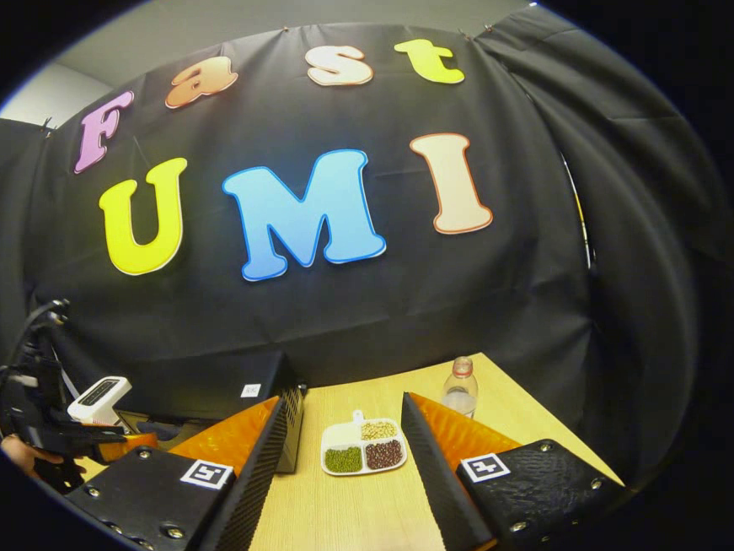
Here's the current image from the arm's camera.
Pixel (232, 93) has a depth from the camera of 48 cm.
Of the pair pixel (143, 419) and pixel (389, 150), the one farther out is pixel (389, 150).
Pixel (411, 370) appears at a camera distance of 68 cm.
